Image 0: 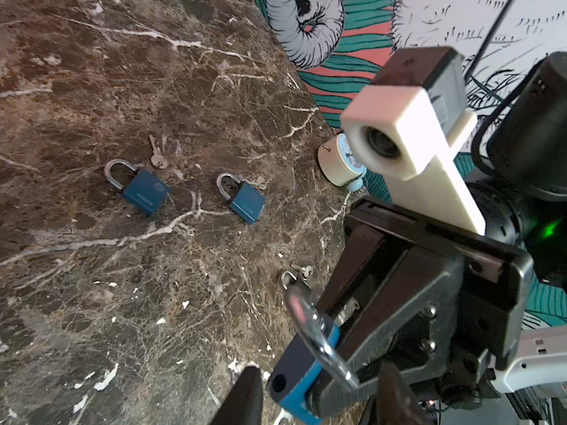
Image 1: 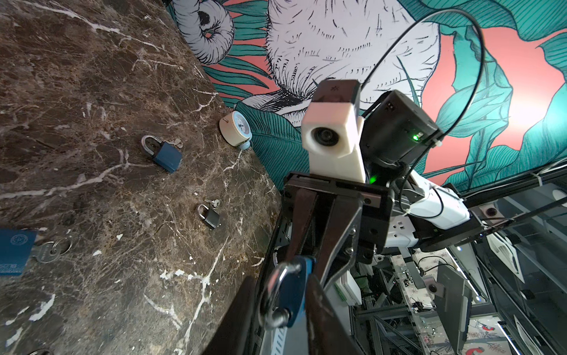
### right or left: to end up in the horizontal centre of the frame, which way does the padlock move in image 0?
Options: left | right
right

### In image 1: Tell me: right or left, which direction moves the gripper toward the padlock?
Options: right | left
left

